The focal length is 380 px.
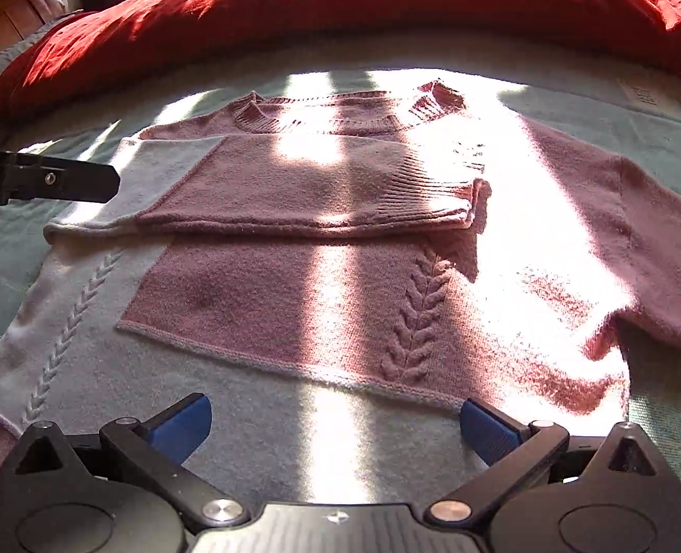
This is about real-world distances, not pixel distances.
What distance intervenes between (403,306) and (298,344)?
54 millimetres

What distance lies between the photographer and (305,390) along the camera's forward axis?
0.555ft

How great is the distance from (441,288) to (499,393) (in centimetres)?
6.0

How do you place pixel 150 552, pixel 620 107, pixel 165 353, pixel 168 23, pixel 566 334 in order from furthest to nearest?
pixel 168 23 → pixel 620 107 → pixel 165 353 → pixel 566 334 → pixel 150 552

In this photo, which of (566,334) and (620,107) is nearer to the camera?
(566,334)

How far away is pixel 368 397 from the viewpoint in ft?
0.532

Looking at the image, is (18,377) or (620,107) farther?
(620,107)

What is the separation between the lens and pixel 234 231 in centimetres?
23.8

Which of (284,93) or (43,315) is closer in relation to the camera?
(43,315)

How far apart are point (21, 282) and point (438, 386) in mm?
383

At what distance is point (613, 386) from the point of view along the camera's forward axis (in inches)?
5.51

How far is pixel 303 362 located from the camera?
0.581 feet

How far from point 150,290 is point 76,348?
69 millimetres

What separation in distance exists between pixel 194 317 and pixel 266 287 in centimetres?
4.5

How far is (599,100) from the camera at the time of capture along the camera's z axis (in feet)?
1.023

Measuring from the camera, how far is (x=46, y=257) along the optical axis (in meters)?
0.274

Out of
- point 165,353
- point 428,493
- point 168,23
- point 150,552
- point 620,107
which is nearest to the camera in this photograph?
point 150,552

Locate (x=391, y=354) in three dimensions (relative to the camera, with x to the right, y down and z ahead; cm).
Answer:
(2.3, 3.5, 17.2)

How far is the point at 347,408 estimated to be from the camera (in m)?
0.161

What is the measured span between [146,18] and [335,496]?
30.87 inches

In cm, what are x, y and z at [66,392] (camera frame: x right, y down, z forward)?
(-17.5, 7.0, 19.3)

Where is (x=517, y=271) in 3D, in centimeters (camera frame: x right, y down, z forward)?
(9.3, -0.4, 19.0)

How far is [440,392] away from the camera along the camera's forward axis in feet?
0.513
